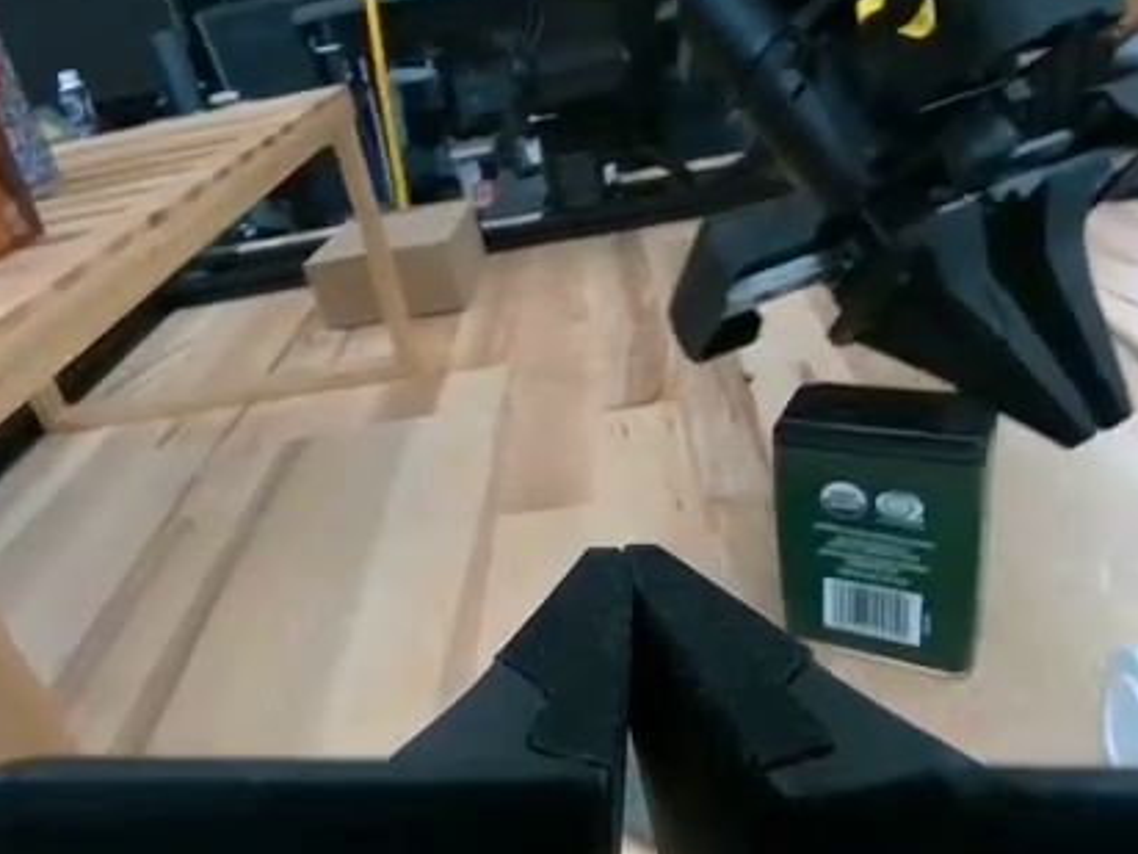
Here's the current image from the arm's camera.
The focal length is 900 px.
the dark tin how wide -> 5.9 cm.
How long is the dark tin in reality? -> 8.8 cm.
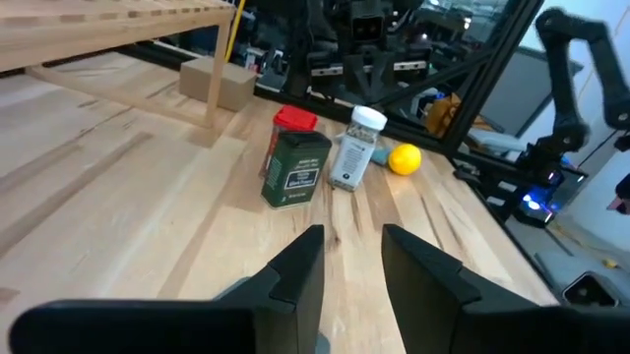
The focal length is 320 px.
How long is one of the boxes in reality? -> 9.1 cm.
